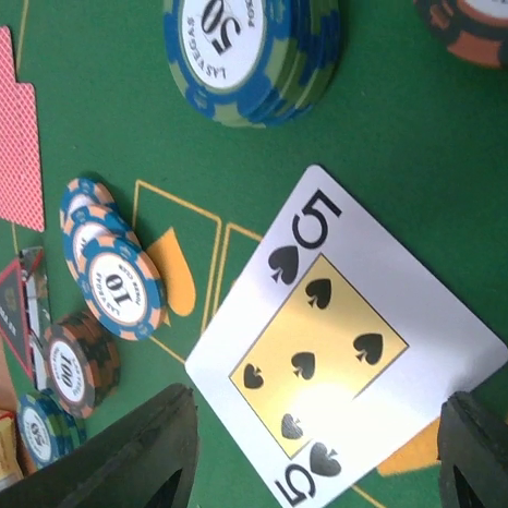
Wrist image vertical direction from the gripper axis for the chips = Up
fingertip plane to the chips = 2.6 cm
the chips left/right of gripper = Left
